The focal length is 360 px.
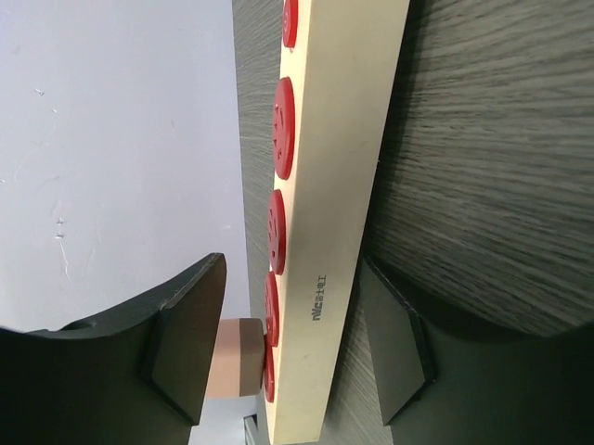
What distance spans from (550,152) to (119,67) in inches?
13.69

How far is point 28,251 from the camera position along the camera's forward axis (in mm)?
336

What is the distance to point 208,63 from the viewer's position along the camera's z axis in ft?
1.130

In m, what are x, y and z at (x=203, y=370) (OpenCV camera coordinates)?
(-0.031, 0.048, 0.118)

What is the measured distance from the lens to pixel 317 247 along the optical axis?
136mm

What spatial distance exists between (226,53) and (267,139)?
15.1 centimetres

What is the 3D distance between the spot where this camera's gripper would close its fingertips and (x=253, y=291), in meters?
0.207

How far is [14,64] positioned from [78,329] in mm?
330

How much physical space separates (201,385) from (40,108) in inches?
12.21

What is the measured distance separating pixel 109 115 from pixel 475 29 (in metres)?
0.327

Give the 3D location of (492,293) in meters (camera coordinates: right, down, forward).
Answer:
(0.051, 0.019, 0.094)

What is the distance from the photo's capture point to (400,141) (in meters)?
0.120

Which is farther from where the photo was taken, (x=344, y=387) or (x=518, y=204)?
(x=344, y=387)

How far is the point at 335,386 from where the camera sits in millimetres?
197

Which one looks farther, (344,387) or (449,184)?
(344,387)

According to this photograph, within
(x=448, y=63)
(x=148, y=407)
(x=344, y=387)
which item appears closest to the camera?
(x=148, y=407)

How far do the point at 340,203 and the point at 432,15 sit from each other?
0.062m

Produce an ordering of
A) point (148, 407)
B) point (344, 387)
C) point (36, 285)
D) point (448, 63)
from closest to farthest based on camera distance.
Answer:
point (148, 407), point (448, 63), point (344, 387), point (36, 285)

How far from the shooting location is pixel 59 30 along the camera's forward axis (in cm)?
29.9

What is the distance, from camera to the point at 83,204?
1.122 ft

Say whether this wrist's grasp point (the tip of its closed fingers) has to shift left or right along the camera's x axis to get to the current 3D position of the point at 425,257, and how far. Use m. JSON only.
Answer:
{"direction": "right", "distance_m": 0.044}

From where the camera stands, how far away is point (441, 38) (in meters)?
0.098

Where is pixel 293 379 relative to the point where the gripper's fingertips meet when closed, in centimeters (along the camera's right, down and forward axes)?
(0.1, 5.8, 2.6)

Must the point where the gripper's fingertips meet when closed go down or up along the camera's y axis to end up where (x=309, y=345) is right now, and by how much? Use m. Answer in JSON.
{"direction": "down", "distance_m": 0.038}

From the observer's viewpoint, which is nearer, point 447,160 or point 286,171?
point 447,160

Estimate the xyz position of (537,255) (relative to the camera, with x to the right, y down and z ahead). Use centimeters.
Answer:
(5.4, 0.8, 8.1)

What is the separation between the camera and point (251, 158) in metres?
0.293
